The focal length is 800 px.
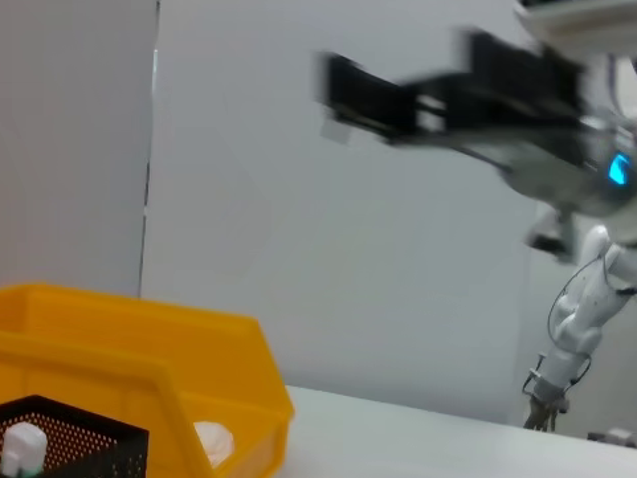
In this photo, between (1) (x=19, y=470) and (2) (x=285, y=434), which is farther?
(2) (x=285, y=434)

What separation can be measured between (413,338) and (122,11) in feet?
1.439

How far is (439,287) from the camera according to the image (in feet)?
2.696

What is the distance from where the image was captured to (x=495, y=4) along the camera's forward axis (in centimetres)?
78.5

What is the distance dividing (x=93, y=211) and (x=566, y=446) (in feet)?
1.596

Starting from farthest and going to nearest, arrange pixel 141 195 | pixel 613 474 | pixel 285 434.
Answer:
pixel 141 195, pixel 613 474, pixel 285 434

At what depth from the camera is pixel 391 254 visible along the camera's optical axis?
82.8 centimetres

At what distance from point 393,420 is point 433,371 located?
0.101 m

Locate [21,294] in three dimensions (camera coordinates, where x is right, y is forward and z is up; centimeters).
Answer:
(-21.8, 58.8, -4.1)

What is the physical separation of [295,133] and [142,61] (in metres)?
0.176

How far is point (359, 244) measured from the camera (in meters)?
0.834

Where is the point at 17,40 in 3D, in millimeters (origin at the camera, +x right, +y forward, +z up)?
(-233, 629, 154)

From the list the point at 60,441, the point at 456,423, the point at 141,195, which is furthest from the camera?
the point at 141,195

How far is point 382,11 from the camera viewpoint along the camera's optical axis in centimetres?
80.6

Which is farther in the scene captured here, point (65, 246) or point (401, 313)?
point (401, 313)

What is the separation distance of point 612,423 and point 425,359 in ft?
5.989

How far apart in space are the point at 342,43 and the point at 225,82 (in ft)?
0.419

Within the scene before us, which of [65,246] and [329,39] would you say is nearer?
[65,246]

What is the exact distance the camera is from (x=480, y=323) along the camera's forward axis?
32.16 inches

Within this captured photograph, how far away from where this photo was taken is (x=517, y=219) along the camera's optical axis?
80.1 cm

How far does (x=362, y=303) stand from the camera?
0.839m

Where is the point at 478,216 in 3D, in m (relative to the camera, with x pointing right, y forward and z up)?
(0.158, 0.807, 0.022)

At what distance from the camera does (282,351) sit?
86.2 centimetres
